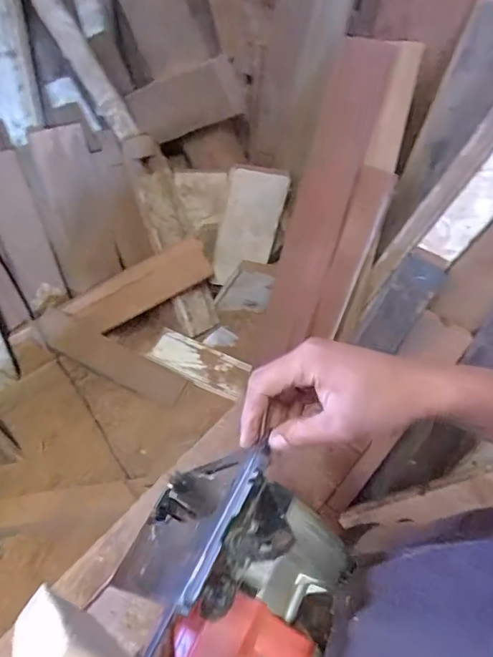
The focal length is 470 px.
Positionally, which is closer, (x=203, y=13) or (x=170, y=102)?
(x=203, y=13)

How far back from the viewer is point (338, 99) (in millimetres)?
1095

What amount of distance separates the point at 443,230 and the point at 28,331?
1.124 metres

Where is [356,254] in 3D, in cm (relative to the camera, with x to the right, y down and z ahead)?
(30.4, -20.5, 129.9)

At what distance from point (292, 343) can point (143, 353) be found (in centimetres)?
50.9

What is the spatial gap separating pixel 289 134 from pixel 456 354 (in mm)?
708

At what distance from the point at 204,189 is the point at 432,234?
2.352ft

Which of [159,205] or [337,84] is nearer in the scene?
[337,84]

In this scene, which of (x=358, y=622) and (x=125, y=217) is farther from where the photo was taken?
(x=125, y=217)

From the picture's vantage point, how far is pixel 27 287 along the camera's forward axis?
1.478 meters

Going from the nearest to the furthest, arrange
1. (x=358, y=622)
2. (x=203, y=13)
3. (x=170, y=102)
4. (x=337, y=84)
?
(x=358, y=622)
(x=337, y=84)
(x=203, y=13)
(x=170, y=102)

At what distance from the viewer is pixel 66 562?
1.138 metres

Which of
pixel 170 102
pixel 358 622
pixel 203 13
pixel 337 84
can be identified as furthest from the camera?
pixel 170 102

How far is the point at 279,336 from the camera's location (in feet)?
5.380

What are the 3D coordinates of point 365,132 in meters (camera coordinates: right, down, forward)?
(0.286, -0.471, 1.127)

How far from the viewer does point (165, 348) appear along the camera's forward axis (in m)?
1.435

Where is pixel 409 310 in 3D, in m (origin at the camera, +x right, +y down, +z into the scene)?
(0.377, -0.041, 1.089)

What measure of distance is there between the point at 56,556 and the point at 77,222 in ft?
3.018

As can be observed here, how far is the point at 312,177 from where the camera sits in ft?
4.278

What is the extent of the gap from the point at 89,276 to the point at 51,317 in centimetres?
23.0

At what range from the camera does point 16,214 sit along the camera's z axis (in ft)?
4.512

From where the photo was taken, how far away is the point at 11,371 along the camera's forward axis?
139.6cm

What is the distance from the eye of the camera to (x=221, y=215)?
4.851 feet
